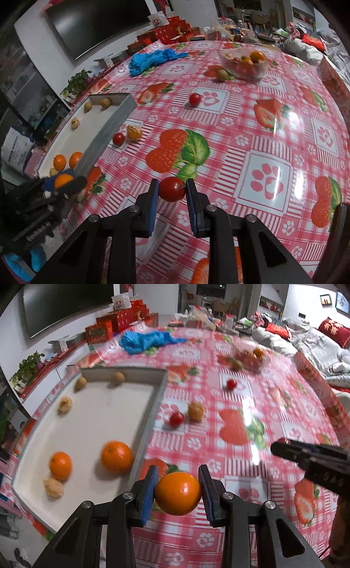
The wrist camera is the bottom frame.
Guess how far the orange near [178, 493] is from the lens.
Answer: 8.5 cm
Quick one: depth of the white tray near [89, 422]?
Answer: 20.5 cm
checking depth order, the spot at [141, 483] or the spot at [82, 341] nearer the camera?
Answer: The spot at [141, 483]
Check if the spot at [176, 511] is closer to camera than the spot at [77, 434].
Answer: Yep
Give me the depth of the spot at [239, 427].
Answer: 21.1 cm
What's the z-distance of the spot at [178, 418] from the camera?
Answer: 19.8 cm
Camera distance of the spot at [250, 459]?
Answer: 17.7 cm
